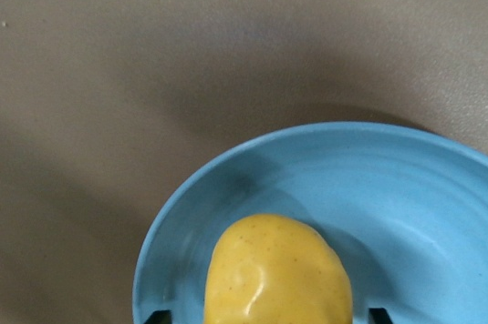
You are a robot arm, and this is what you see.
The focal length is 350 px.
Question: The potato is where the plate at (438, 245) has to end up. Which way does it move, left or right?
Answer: Left.

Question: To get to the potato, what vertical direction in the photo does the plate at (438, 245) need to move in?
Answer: Down.

